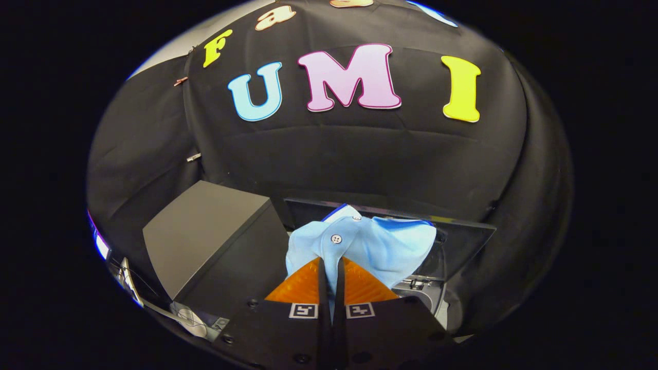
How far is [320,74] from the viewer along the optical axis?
490 millimetres

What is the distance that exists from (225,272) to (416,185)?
2.475 ft

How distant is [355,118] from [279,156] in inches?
16.99

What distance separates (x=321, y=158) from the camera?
0.75 metres

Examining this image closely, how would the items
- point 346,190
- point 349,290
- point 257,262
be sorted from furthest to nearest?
point 346,190 → point 257,262 → point 349,290

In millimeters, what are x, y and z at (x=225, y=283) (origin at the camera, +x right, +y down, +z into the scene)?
(-170, 166, 185)

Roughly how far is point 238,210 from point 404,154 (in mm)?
612

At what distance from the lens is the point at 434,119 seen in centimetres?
48.0

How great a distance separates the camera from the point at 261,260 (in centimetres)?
28.9

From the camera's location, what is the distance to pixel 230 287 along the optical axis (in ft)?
0.63

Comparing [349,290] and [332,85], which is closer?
[349,290]

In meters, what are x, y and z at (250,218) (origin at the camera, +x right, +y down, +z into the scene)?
(-0.144, 0.052, 0.264)

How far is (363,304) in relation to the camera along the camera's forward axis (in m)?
0.07

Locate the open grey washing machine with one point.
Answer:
(429, 295)

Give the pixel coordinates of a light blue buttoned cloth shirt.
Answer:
(367,244)

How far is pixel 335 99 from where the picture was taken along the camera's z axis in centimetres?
55.3

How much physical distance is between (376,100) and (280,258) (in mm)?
643

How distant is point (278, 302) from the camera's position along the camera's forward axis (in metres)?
0.07

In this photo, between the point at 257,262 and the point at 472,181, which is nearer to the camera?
the point at 257,262
